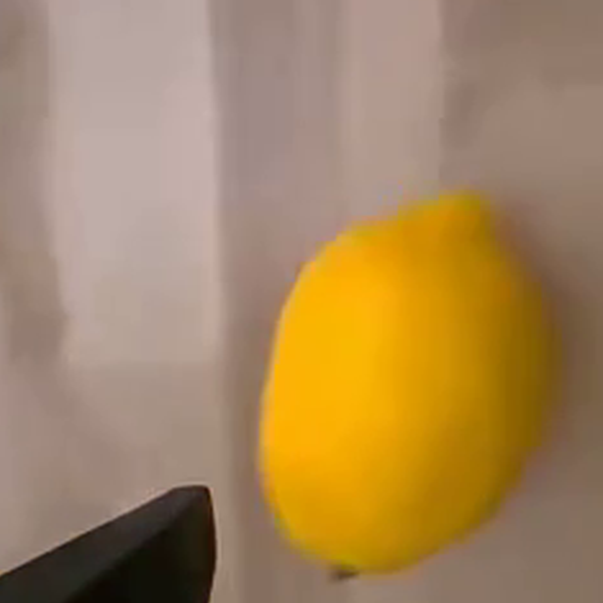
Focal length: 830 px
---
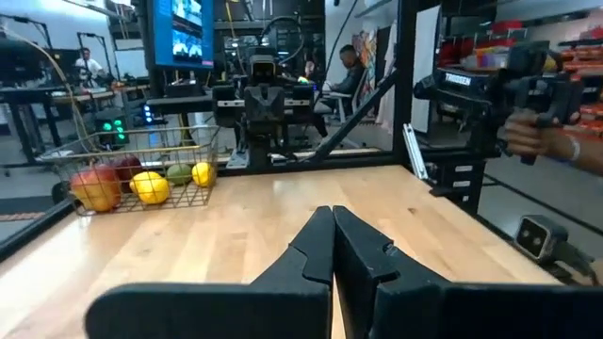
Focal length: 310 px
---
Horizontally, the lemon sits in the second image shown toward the left.
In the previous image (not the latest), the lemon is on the right.
